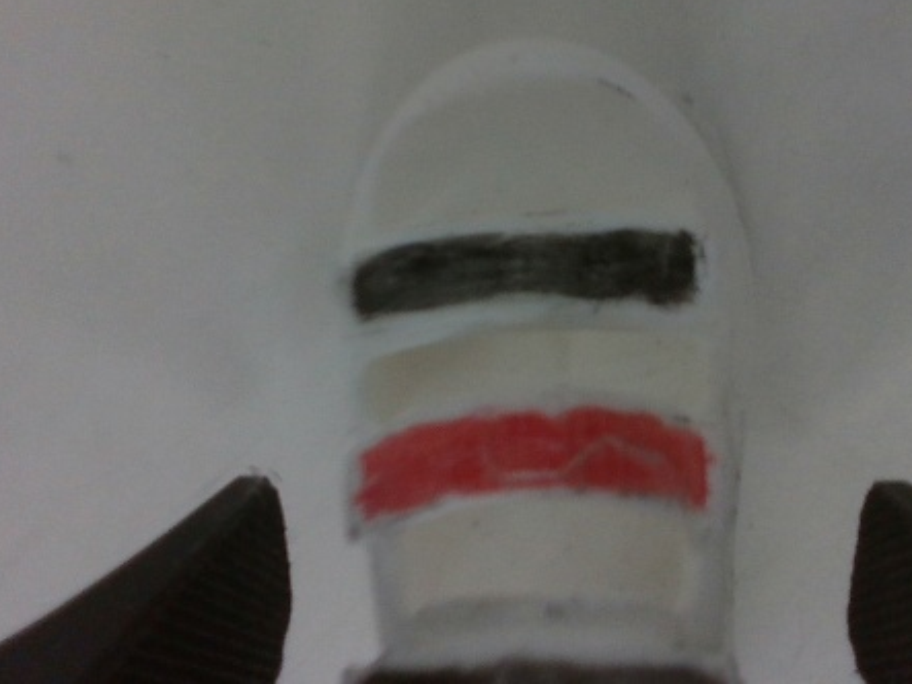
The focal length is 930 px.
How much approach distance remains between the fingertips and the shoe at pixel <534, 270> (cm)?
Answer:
1.0 centimeters
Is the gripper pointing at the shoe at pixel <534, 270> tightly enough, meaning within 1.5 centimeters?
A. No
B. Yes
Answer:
A
